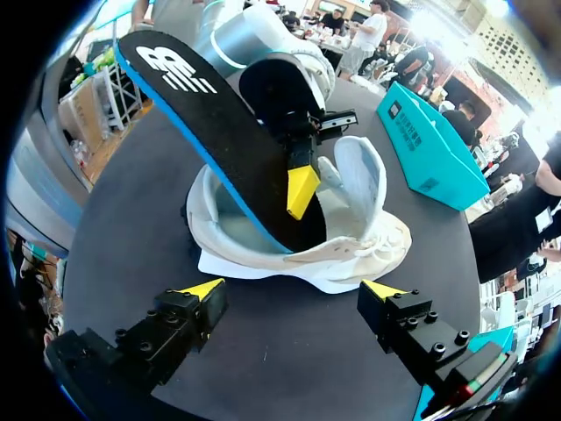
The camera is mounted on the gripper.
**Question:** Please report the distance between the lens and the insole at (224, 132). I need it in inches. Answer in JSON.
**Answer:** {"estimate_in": 3.6}

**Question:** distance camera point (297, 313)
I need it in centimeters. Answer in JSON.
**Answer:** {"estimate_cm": 19.8}

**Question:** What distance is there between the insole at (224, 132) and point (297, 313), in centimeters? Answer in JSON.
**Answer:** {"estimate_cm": 20.0}

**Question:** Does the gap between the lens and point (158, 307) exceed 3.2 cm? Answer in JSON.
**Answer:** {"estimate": true}

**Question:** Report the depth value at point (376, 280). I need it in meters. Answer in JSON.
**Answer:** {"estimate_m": 0.243}

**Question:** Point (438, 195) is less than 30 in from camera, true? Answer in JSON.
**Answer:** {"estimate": true}

